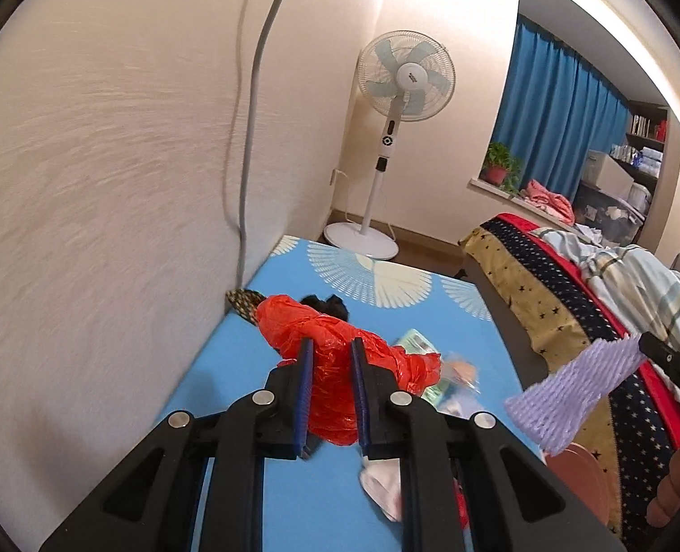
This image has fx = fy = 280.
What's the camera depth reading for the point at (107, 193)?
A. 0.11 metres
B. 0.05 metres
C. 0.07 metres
A. 0.11 metres
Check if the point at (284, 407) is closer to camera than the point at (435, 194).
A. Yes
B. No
A. Yes
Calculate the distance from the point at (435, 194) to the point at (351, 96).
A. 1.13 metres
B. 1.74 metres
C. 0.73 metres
C. 0.73 metres
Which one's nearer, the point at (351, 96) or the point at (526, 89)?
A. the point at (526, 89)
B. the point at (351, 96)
B. the point at (351, 96)
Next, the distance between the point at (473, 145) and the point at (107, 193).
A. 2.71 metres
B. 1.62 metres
B. 1.62 metres
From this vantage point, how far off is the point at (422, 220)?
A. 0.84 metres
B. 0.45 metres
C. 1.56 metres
C. 1.56 metres
